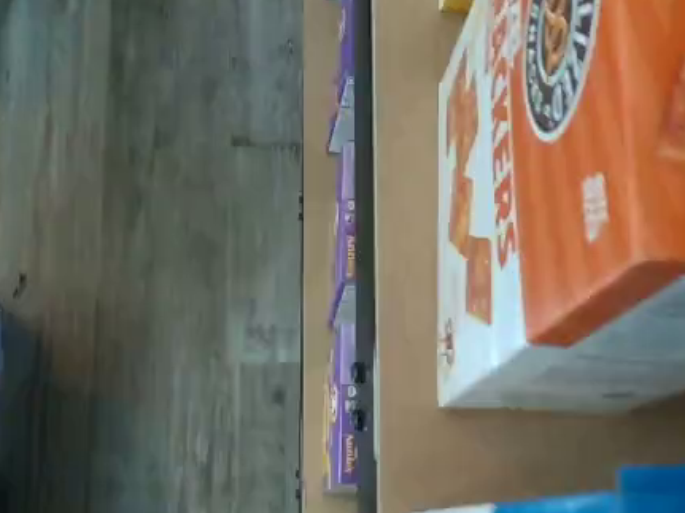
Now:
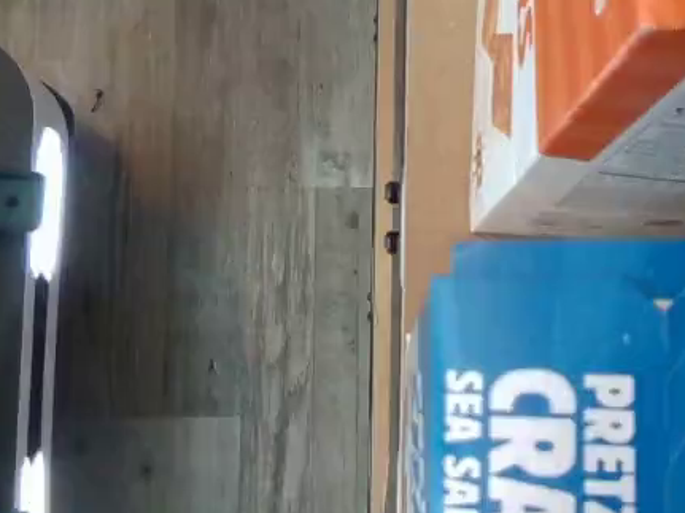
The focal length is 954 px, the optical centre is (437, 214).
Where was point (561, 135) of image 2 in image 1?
[552, 329]
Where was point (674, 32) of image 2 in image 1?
[660, 262]
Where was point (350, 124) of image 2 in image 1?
[275, 301]
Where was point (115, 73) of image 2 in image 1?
[39, 259]
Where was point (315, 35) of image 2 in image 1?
[241, 216]
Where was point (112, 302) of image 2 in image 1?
[27, 493]
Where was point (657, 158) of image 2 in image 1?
[626, 345]
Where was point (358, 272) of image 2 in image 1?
[284, 450]
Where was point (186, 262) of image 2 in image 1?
[107, 448]
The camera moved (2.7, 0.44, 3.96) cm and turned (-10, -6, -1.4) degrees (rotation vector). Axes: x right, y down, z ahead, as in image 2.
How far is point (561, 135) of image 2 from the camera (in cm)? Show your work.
Match in image 1: (552, 329)
Lens distortion: small
Without the rotation = (552, 329) rotated by (10, 6, 1.4) degrees = (653, 166)
Disparity in x = 653 - 561 = 92 px
Pixels from centre = 653 - 437 = 216 px
Depth = (focal length · move right - pixels from centre · move ahead) / disparity = (954 · 2.7 - 216 · 3.96) / 92 = (2575.8 - 855.36) / 92 = 1720.44 / 92 = 18.7 cm
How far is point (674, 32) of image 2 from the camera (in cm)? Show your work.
Match in image 1: (660, 262)
Lens distortion: small
Without the rotation = (660, 262) rotated by (10, 6, 1.4) degrees = (771, 101)
Disparity in x = 771 - 674 = 97 px
Pixels from centre = 771 - 437 = 334 px
Depth = (focal length · move right - pixels from centre · move ahead) / disparity = (954 · 2.7 - 334 · 3.96) / 97 = (2575.8 - 1322.64) / 97 = 1253.16 / 97 = 12.9 cm
